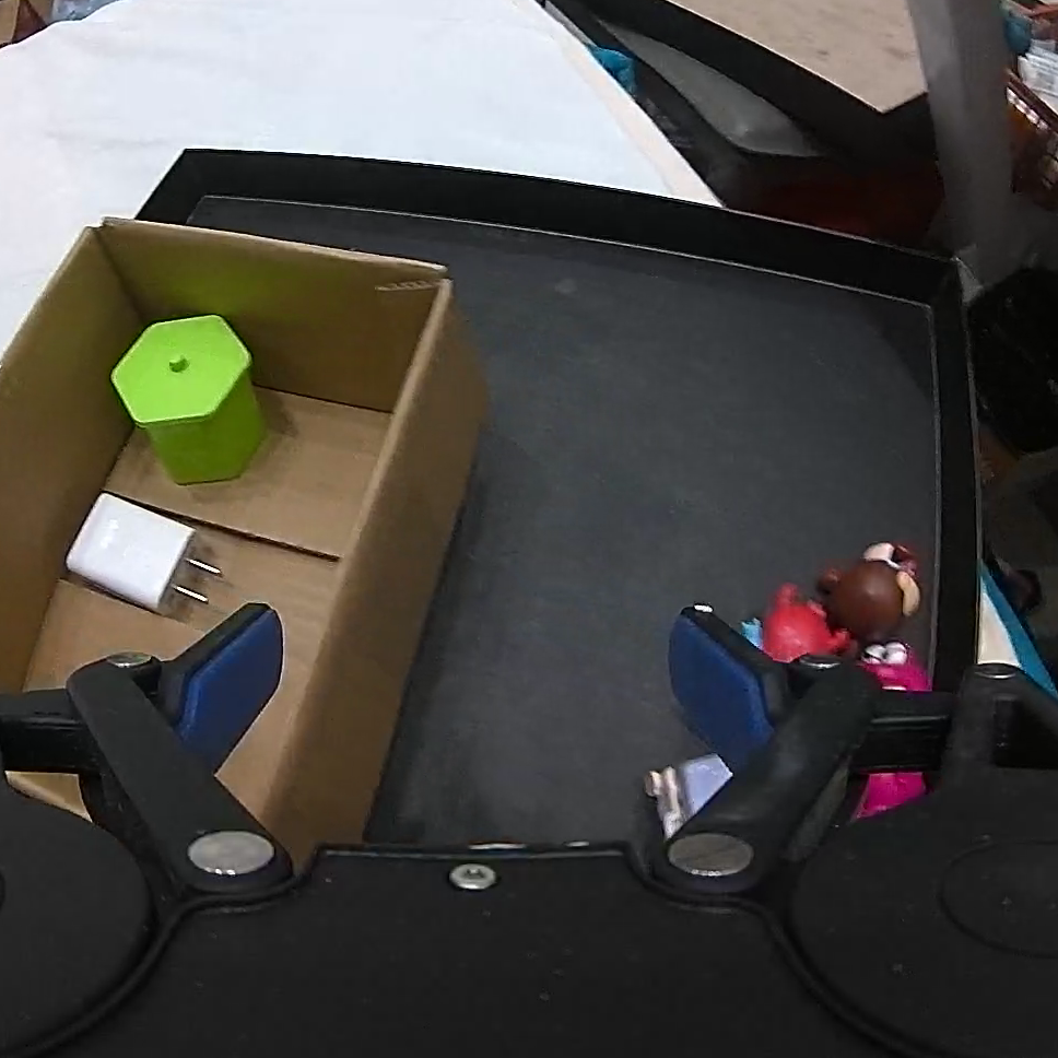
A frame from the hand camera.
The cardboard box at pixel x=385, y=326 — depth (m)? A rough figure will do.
0.31
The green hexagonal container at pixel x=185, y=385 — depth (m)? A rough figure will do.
0.31
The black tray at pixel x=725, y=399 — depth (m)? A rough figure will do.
0.36
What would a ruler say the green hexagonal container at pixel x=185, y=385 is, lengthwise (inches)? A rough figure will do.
3
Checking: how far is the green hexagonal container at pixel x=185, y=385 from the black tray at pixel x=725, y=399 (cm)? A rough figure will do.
24
